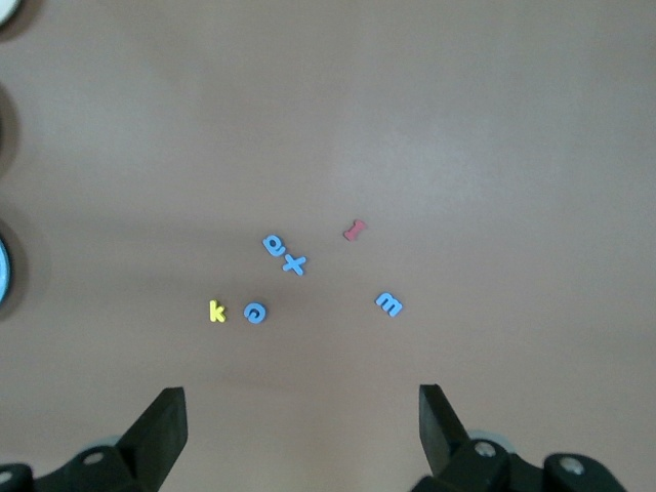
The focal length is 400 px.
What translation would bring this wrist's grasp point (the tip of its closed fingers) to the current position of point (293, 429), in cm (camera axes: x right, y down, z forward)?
(-4.9, 23.7, 47.9)

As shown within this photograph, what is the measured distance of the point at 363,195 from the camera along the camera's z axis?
590 millimetres

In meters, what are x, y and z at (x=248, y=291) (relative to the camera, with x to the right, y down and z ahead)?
(-0.127, 0.068, 0.615)

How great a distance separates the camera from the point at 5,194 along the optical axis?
0.612 meters

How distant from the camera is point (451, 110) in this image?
570 mm

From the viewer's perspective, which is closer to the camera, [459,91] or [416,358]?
[459,91]

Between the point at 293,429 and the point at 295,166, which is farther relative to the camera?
the point at 293,429

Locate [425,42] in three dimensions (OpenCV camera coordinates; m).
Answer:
(0.136, -0.291, 0.559)

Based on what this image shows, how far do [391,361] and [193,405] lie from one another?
330 mm

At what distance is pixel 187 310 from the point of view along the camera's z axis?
2.046ft

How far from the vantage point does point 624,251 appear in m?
0.584

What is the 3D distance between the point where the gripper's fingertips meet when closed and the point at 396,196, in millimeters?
458

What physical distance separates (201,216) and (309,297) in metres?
0.206

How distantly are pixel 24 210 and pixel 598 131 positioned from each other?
0.872 meters

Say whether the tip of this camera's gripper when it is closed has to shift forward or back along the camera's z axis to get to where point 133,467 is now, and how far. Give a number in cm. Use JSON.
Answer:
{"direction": "back", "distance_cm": 5.0}

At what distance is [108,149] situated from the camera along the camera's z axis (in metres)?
0.597

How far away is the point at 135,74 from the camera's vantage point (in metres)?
0.581

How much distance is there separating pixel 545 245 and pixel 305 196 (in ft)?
1.198

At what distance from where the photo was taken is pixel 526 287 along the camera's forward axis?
59.7 centimetres

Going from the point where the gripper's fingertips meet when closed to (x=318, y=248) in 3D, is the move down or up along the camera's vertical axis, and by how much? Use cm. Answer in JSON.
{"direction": "up", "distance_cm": 5.8}

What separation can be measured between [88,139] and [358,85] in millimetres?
414

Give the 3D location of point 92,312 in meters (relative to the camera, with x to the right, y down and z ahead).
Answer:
(-0.381, 0.103, 0.631)

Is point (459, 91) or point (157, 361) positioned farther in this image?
point (157, 361)

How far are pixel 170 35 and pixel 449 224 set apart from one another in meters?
0.494

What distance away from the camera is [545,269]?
23.33 inches
